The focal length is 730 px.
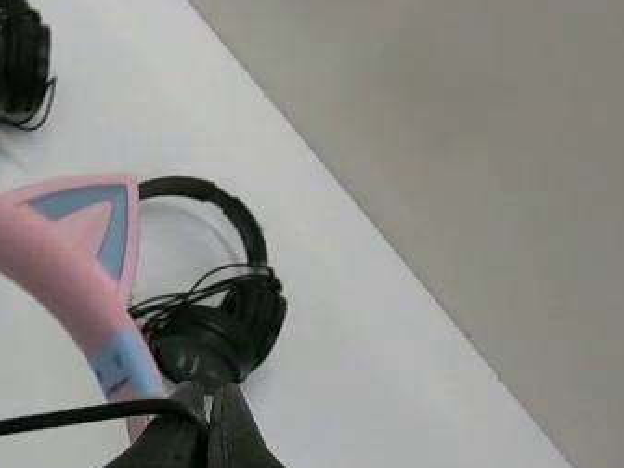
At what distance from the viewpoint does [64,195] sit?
9.21 inches

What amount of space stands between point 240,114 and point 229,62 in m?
0.068

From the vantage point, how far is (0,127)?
1.750 feet

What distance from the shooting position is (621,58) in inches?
23.84

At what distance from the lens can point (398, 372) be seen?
682mm

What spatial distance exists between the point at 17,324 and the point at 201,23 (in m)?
0.417

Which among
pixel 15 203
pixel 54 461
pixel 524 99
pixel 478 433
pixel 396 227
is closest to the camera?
pixel 15 203

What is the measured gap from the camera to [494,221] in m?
0.712

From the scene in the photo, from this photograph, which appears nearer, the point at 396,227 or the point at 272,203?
the point at 272,203

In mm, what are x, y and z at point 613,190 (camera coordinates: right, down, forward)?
(254, -35, 649)

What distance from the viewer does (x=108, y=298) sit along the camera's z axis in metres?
0.223

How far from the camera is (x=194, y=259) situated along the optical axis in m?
0.590

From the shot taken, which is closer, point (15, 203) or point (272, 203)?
point (15, 203)

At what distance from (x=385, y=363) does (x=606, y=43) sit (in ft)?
1.046

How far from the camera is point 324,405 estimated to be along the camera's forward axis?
60.0 cm

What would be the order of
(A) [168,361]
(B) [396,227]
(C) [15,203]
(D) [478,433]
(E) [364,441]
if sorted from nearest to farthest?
(C) [15,203]
(A) [168,361]
(E) [364,441]
(D) [478,433]
(B) [396,227]

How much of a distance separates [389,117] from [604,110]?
189 mm

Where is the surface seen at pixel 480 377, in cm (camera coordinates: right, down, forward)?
(17.2, 14.9, 76.1)

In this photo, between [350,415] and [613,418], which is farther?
[613,418]

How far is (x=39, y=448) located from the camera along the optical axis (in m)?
0.426

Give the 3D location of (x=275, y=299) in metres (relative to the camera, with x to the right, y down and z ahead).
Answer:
(-0.027, 0.049, 0.536)

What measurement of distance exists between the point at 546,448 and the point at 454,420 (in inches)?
5.65

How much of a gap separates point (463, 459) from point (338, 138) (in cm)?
33.5
